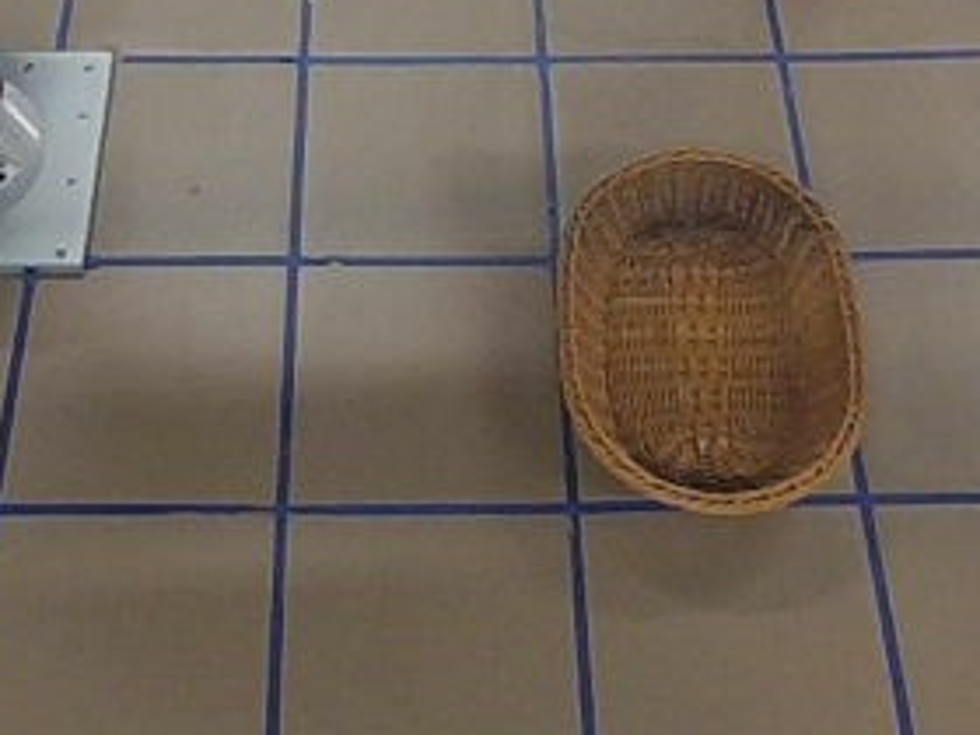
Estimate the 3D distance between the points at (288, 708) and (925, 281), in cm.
67.4
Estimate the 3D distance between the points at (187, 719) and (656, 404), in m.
0.46
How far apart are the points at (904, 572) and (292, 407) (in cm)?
52.2
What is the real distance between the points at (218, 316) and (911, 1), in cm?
78.9
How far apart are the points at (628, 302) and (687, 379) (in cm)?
9.2
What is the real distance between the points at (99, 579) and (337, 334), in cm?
29.2
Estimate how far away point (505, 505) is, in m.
1.06
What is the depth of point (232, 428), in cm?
110.2
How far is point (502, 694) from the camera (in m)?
0.99
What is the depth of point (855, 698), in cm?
98.2
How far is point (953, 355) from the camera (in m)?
1.13
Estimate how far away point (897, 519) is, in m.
1.05
